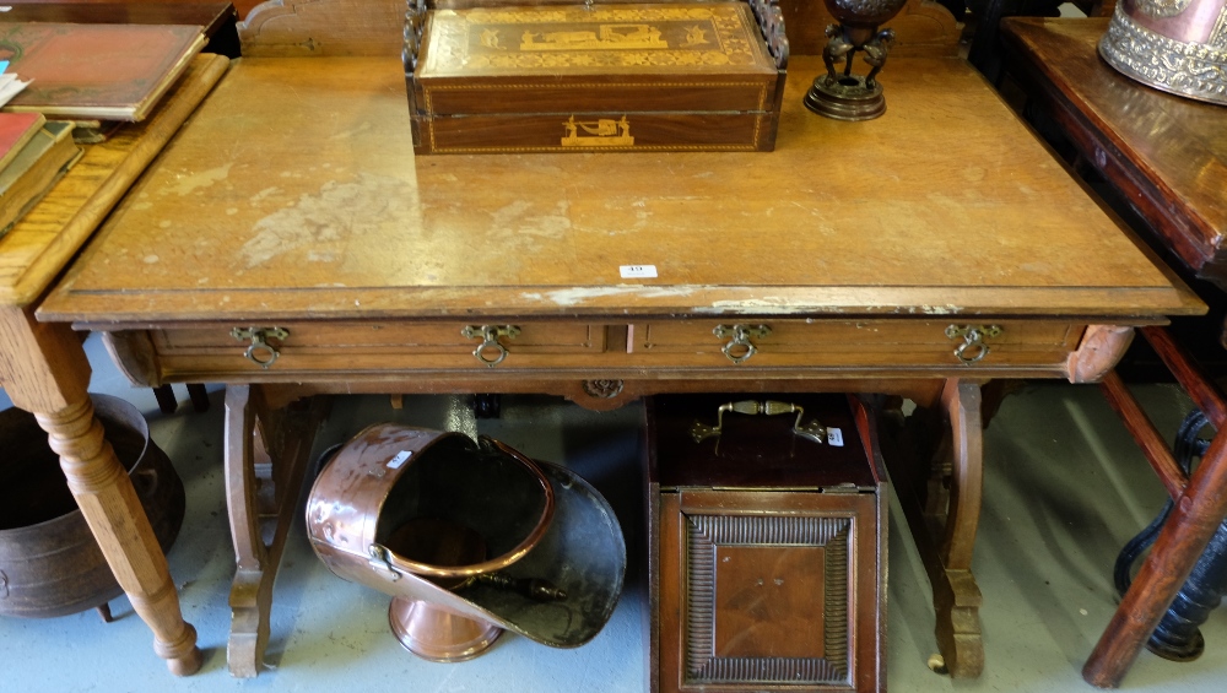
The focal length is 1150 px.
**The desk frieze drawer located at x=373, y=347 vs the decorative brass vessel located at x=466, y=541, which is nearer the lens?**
Between the desk frieze drawer located at x=373, y=347 and the decorative brass vessel located at x=466, y=541, the one closer to the camera is the desk frieze drawer.

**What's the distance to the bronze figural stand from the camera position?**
The range from the camera to the bronze figural stand is 1.41 metres.

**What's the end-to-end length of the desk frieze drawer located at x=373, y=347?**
In the real world, the longest dimension of the desk frieze drawer located at x=373, y=347 is about 0.52 metres.

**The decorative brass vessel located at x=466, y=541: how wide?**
The decorative brass vessel located at x=466, y=541 has a width of 0.30 metres.

